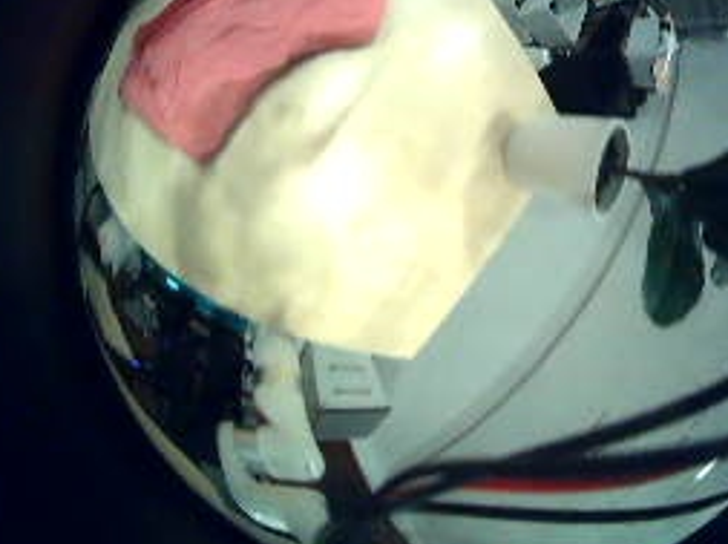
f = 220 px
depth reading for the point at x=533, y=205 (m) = 0.782
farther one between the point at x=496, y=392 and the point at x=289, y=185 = point at x=496, y=392
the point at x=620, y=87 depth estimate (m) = 0.222
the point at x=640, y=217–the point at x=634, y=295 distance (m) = 0.312
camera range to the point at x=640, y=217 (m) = 0.325
